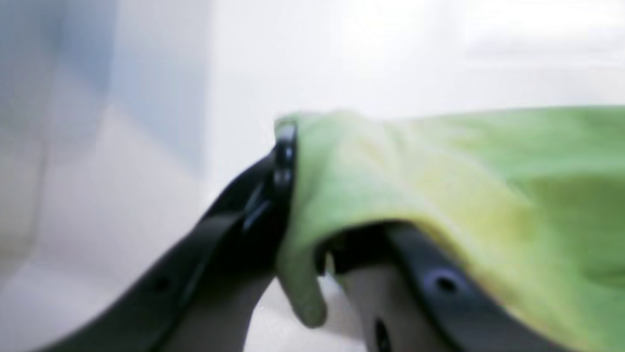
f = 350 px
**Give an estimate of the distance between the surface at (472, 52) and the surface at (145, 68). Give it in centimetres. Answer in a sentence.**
Measured point to point, the surface at (472, 52) and the surface at (145, 68) are 37.8 centimetres apart.

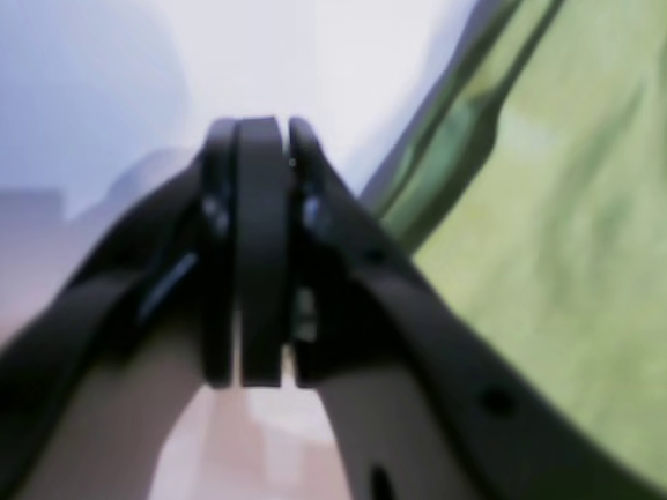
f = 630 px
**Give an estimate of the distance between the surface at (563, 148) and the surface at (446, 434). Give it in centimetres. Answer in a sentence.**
Measured point to point, the surface at (563, 148) and the surface at (446, 434) are 11.1 centimetres apart.

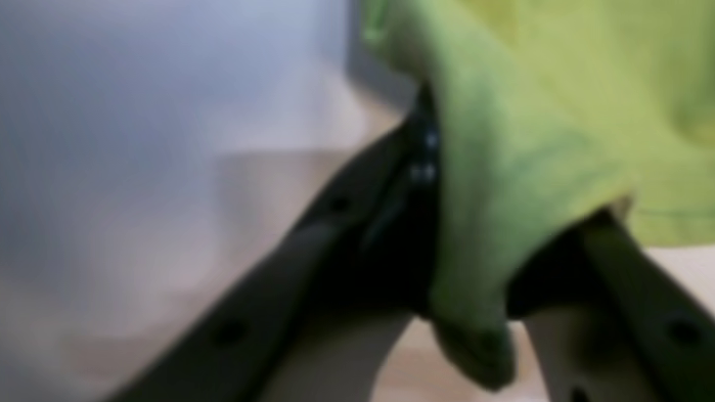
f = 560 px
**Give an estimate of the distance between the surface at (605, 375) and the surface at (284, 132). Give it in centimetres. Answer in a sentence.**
Measured point to point, the surface at (605, 375) and the surface at (284, 132) are 13.8 centimetres apart.

